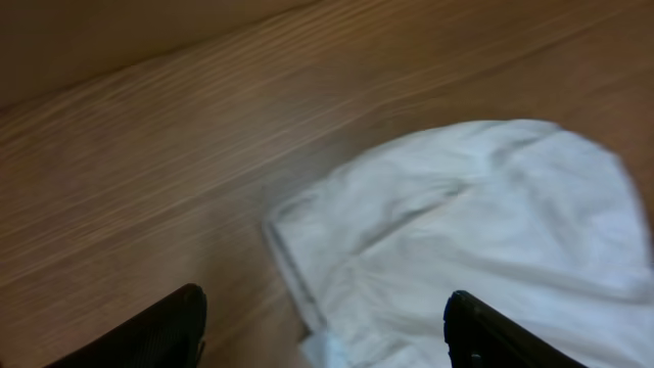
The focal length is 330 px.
Comparing the spot at (95, 236) and the spot at (184, 304), the more distant object is the spot at (95, 236).
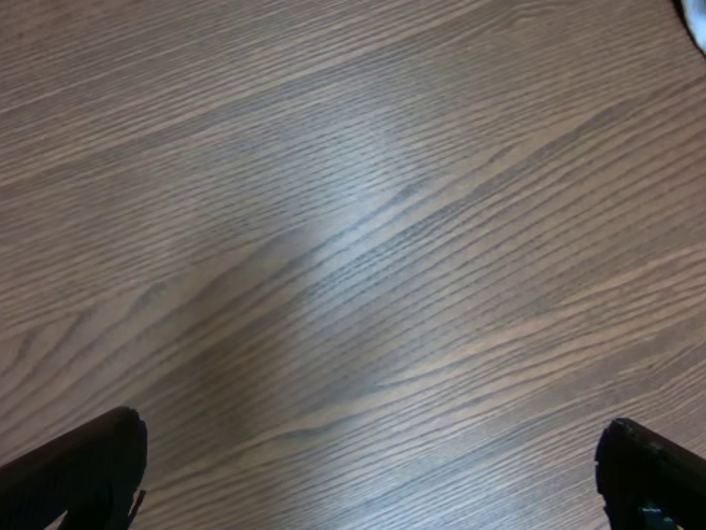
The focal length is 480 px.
Comparing the spot at (487, 280) and the spot at (52, 498), the more distant object is the spot at (487, 280).
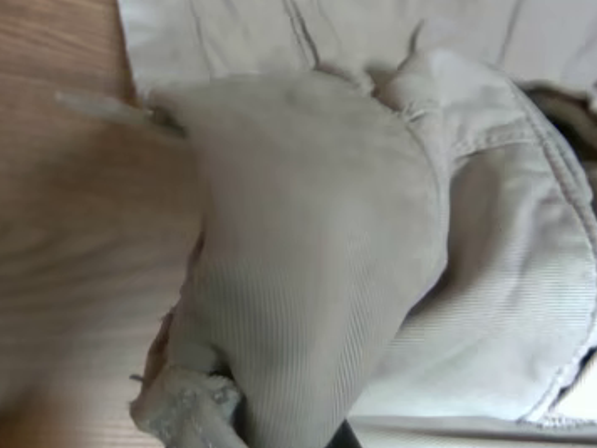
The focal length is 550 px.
Comparing the spot at (19, 111) and the spot at (487, 31), the more distant object is the spot at (487, 31).
